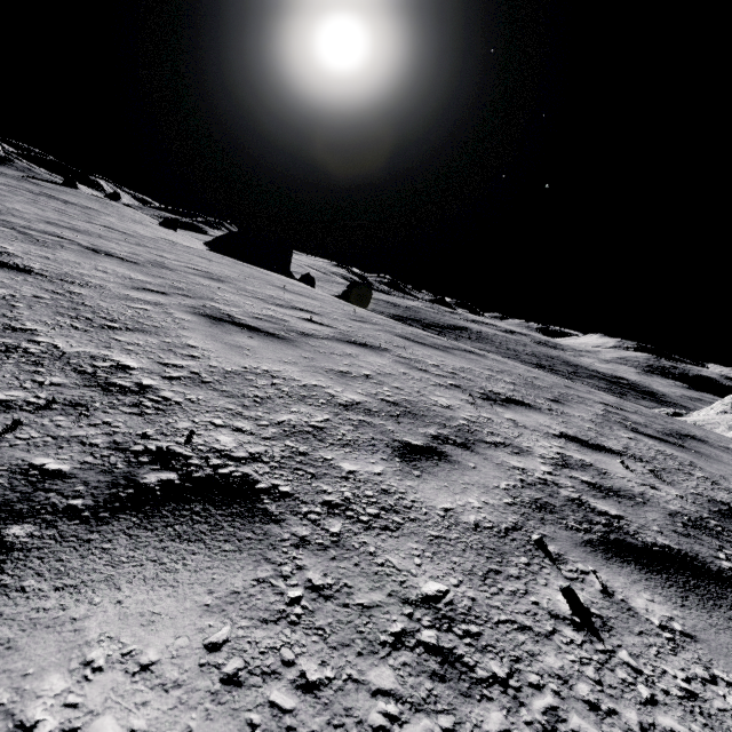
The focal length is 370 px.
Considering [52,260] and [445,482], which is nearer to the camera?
[445,482]

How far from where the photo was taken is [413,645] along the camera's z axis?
1025 millimetres

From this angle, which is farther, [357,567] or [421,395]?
[421,395]

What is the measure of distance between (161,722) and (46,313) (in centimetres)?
304

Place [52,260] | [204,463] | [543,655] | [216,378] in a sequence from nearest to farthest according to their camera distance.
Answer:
1. [543,655]
2. [204,463]
3. [216,378]
4. [52,260]

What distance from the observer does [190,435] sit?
68.0 inches

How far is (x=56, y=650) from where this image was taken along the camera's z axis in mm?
783

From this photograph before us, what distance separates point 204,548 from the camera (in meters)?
1.14

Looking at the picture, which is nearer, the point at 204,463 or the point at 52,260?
the point at 204,463

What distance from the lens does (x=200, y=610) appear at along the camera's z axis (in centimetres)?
95

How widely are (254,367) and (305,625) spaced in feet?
7.13

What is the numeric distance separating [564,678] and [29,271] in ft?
17.2

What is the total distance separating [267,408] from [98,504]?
1.11m

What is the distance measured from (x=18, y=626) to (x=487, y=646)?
1.19m

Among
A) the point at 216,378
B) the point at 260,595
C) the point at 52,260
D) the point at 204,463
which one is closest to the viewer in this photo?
the point at 260,595

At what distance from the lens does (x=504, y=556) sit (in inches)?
60.0

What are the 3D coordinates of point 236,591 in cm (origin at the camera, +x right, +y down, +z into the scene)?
(-37, 64, 103)

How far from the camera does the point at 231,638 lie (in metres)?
0.91

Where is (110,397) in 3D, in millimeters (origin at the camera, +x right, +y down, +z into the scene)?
(-1292, 159, 1850)

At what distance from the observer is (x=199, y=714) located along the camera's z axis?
748 millimetres

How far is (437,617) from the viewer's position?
44.9 inches

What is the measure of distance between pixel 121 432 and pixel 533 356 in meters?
67.3

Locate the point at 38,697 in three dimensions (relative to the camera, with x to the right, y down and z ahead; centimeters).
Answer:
(-63, 64, 70)
